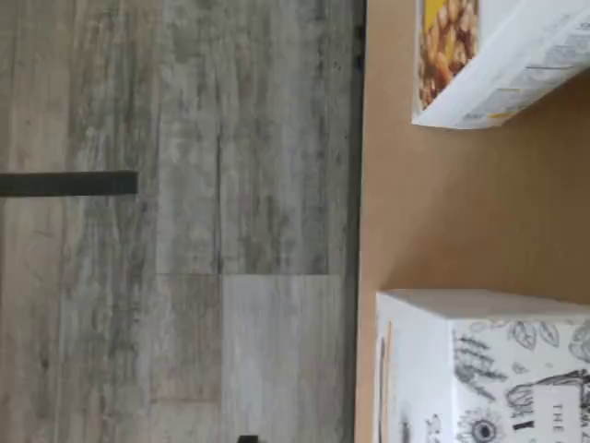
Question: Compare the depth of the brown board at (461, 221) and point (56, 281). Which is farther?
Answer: Point (56, 281) is the farther one.

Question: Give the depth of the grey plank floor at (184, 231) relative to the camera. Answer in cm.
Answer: I'd estimate 43.6 cm.

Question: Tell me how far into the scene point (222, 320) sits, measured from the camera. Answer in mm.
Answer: I'd say 432 mm.

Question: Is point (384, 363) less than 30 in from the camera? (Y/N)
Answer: Y.

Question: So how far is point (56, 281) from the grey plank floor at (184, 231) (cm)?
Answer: About 10.5 cm, straight-line.

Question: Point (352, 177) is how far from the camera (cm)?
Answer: I'd say 44.1 cm.

